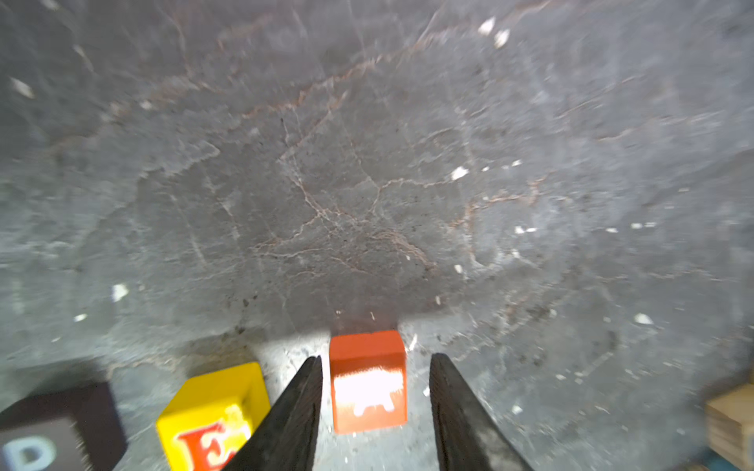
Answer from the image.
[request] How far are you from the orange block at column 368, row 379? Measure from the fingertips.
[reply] 0.3 inches.
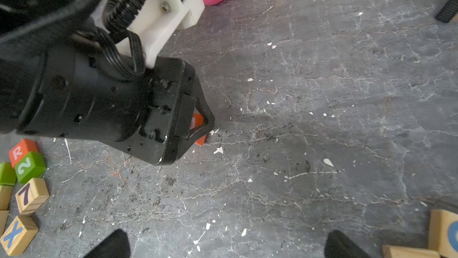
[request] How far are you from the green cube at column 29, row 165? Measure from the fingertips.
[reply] 12.8 inches.
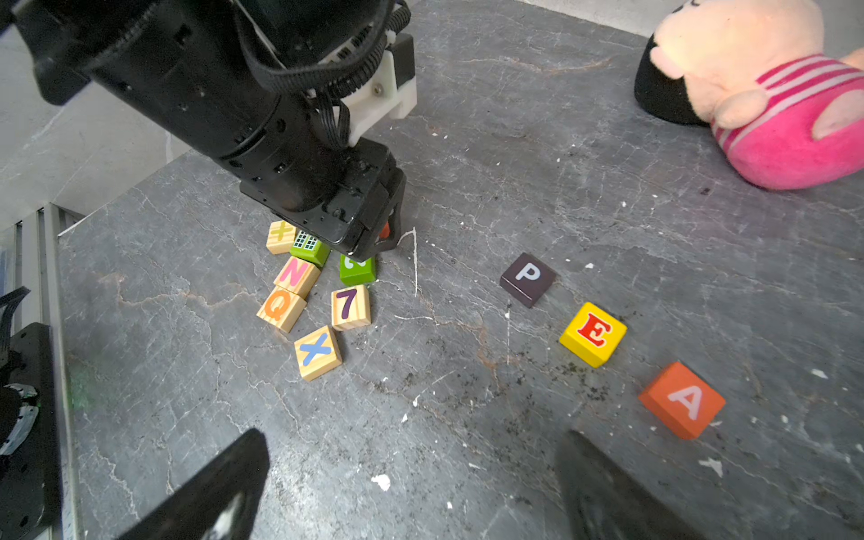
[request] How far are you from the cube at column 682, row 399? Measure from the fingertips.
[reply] 7.2 inches.
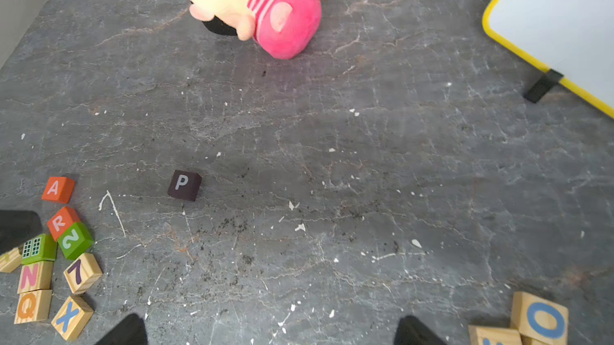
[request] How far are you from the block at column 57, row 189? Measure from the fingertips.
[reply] 15.1 inches.
